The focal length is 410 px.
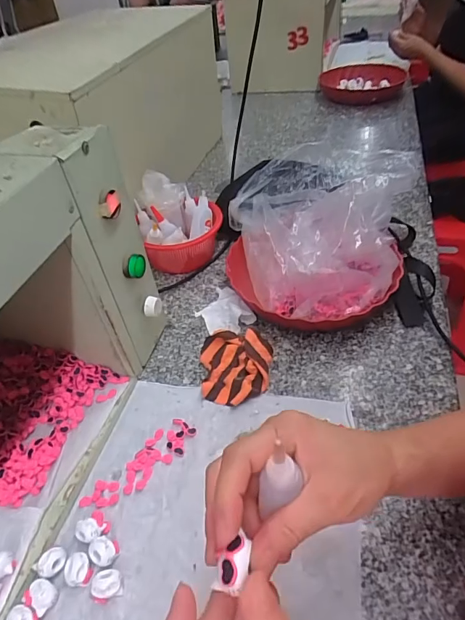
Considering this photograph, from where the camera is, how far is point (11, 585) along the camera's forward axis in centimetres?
36.1

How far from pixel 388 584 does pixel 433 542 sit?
0.057 metres

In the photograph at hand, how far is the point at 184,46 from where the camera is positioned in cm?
93.1

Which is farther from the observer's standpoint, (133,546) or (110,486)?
(110,486)

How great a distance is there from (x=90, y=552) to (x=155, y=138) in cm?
133.6

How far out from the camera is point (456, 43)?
1.175 metres

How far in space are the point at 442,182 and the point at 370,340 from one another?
2.533 ft

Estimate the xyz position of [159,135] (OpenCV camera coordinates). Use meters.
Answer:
(-0.250, -0.601, 1.423)

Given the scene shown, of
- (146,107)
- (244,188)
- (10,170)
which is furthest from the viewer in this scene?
(146,107)

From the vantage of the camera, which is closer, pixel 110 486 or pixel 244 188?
pixel 110 486

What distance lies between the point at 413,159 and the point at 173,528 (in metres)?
0.637

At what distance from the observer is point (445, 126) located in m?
1.287

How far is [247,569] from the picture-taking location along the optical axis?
0.204 metres

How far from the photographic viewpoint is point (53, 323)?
48.3cm

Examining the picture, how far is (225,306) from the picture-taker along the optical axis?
1.960ft

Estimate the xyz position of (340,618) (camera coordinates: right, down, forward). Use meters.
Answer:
(0.088, 0.251, 0.335)

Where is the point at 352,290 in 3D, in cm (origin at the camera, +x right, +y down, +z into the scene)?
(16.4, -2.7, 56.4)

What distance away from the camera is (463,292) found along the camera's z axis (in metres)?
1.176

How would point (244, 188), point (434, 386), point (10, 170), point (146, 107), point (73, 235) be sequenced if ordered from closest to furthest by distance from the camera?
point (10, 170), point (73, 235), point (434, 386), point (244, 188), point (146, 107)

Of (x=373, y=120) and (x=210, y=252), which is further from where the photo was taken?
(x=373, y=120)

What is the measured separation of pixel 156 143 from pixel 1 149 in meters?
1.180

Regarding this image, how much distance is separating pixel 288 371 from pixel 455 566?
250 mm

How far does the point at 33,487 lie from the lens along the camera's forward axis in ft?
1.373
